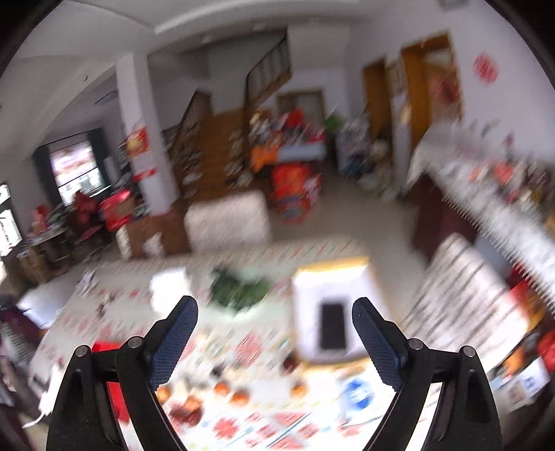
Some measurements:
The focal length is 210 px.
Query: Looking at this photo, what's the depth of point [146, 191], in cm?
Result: 249.7 cm.
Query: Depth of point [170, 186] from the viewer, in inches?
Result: 106.5 in.
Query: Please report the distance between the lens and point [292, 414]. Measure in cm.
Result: 31.8 cm.
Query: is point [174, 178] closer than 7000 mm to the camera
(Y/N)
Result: Y.
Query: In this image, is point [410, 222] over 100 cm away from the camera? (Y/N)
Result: Y.
